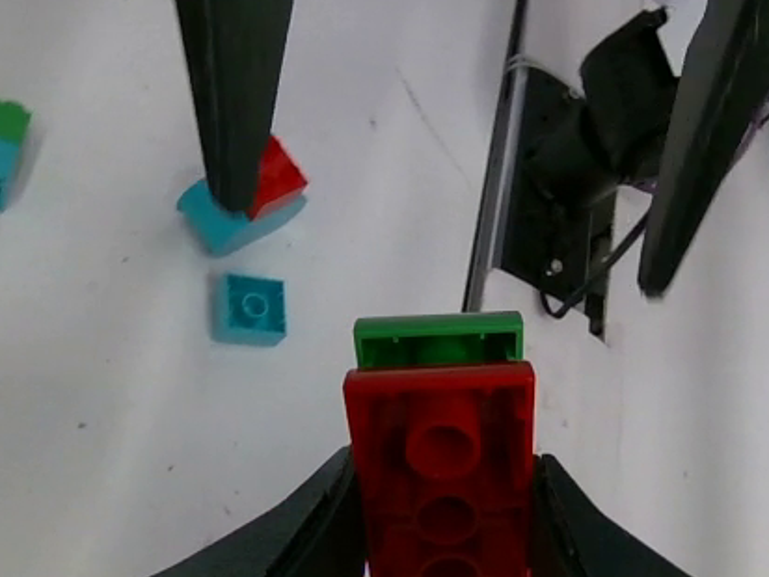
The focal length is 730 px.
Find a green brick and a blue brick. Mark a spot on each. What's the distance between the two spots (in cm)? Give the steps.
Green brick: pixel (483, 335), depth ~ 13.6 cm
Blue brick: pixel (246, 304), depth ~ 38.2 cm
Difference in the image plane ~ 12.6 cm
Depth difference = 38.2 - 13.6 = 24.6 cm
Total distance = sqrt(difference in the image plane**2 + depth difference**2) = sqrt(12.6**2 + 24.6**2) = 27.6 cm
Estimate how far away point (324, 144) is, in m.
0.459
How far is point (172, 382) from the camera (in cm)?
36.2
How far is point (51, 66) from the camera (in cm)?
37.4
